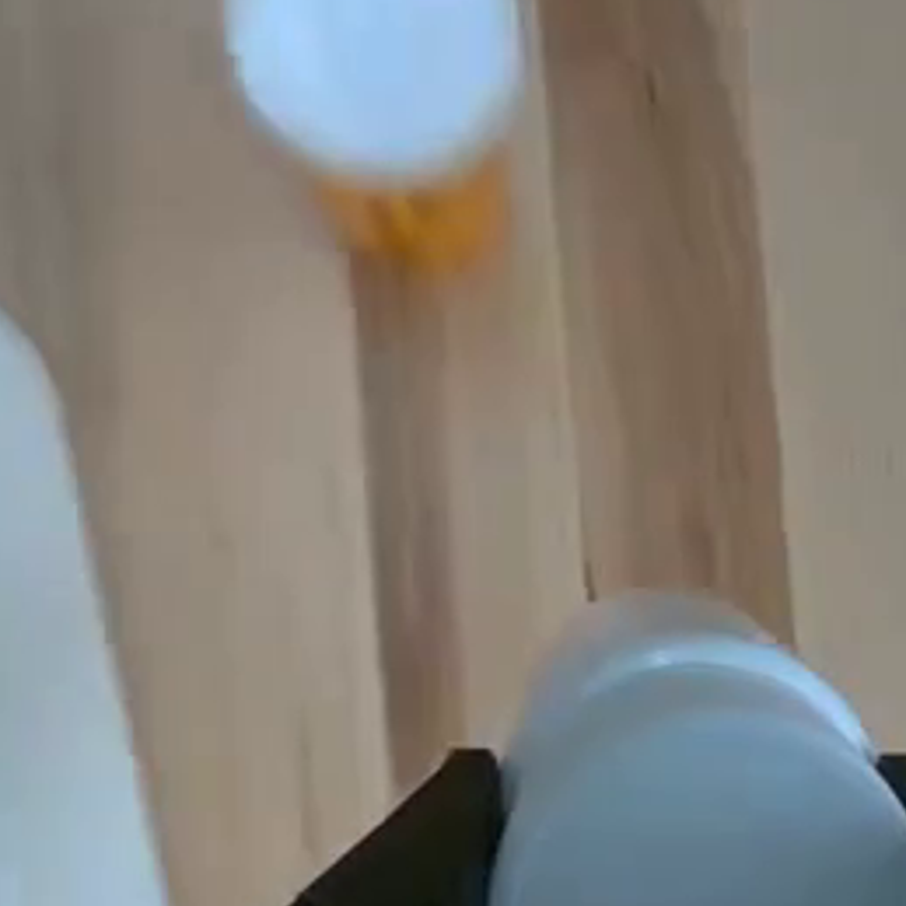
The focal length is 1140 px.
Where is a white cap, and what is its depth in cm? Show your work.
Location: (376, 54)
Opposite edges: (239, 76), (522, 76)
Apparent span = 522 - 239 = 283 px
True span ≈ 4.4 cm
Distance = focal length × true span / apparent span = 1140 × 4.4 / 283 = 17.7 cm
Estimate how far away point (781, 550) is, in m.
0.245
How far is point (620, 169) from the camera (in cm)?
24.5
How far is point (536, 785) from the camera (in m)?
0.086
